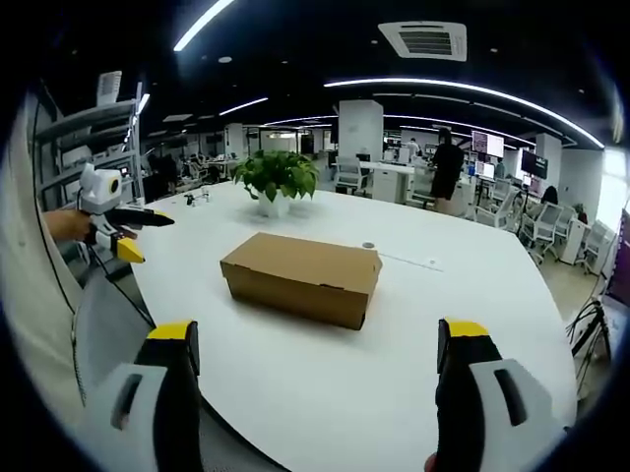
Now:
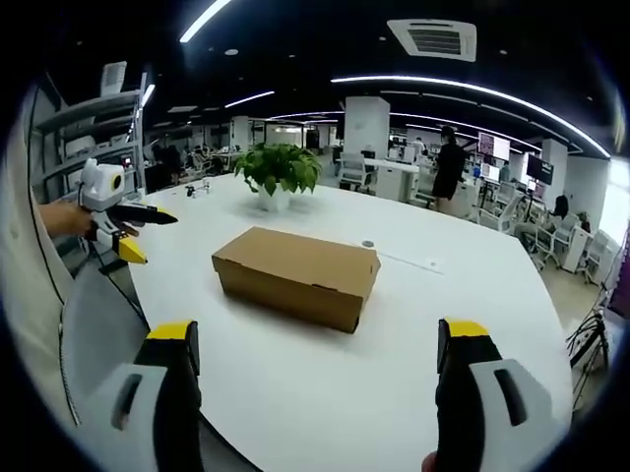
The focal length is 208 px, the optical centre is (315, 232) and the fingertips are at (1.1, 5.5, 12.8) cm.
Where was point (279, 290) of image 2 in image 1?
[286, 291]
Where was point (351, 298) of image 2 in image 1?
[358, 296]
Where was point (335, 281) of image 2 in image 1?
[340, 281]
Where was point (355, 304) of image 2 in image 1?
[361, 301]
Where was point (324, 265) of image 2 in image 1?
[328, 267]
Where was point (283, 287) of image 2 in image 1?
[290, 288]
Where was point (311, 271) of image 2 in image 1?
[316, 272]
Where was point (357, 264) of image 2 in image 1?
[360, 264]
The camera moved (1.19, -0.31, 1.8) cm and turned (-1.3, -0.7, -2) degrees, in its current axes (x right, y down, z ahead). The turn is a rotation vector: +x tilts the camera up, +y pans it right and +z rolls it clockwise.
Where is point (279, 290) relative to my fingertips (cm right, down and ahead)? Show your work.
Same point in image 1: (286, 291)
Lens distortion: small
Corrected for the turn = (286, 291) rotated by (1.3, 0.7, 2) degrees = (287, 285)
Parallax in x = 287 - 279 = 8 px, too small to triangulate
Depth by eye ≈ 34.4 cm
Right of the camera ≈ -6.2 cm
Down from the camera ≈ 10.0 cm
Offset = (right, down, depth) - fingertips = (-6.2, 10.0, 34.4) - (1.1, 5.5, 12.8) = (-7.3, 4.5, 21.6) cm
Between the fingers? no
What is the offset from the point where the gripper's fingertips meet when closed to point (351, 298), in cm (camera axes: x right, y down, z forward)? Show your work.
Same point in image 1: (358, 296)
Lens distortion: small
Corrected for the turn = (358, 296) rotated by (1.3, 0.7, 2) degrees = (358, 293)
Parallax in x = 358 - 351 = 7 px, too small to triangulate
Depth by eye ≈ 29.4 cm
Right of the camera ≈ 5.4 cm
Down from the camera ≈ 9.9 cm
Offset = (right, down, depth) - fingertips = (5.4, 9.9, 29.4) - (1.1, 5.5, 12.8) = (4.3, 4.4, 16.6) cm
Between the fingers? no
